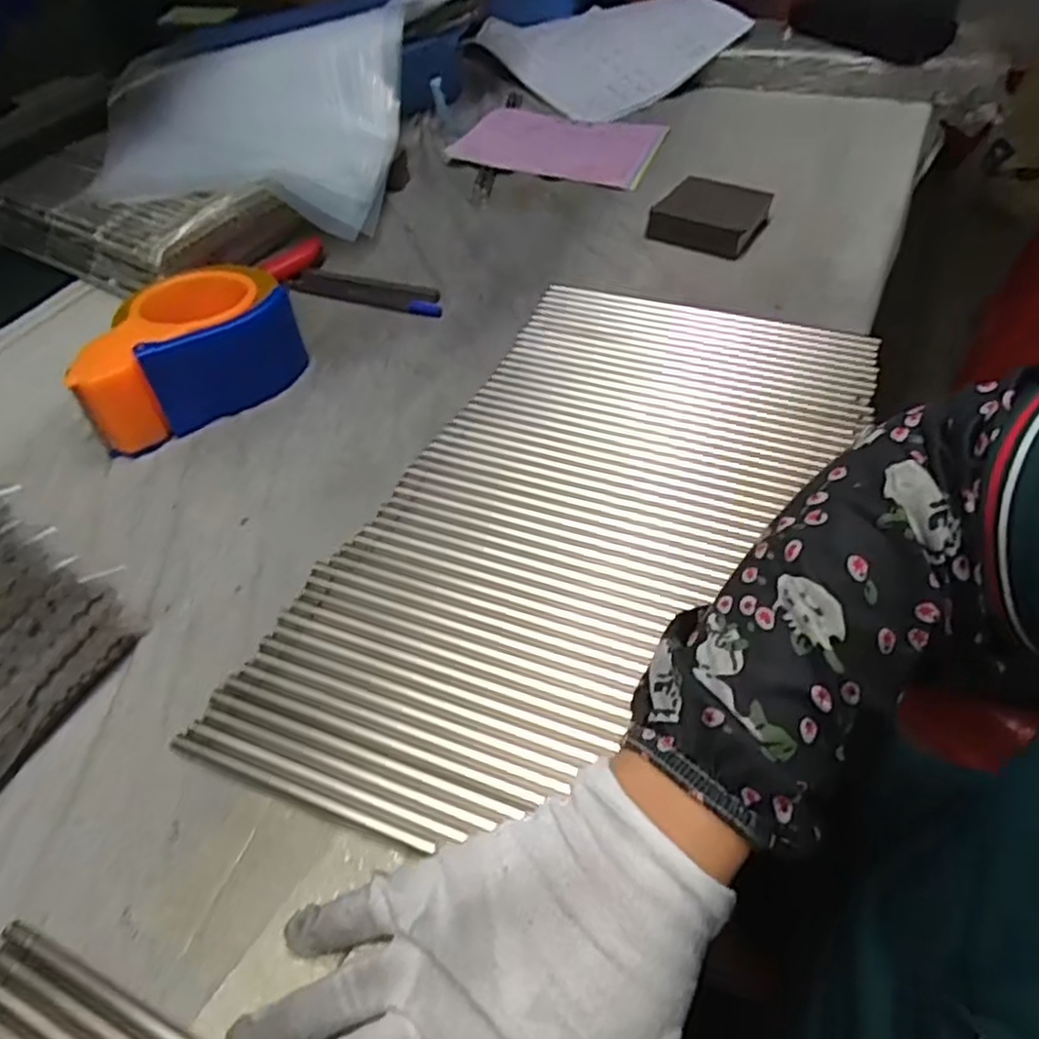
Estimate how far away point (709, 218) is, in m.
0.560
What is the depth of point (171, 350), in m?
0.439
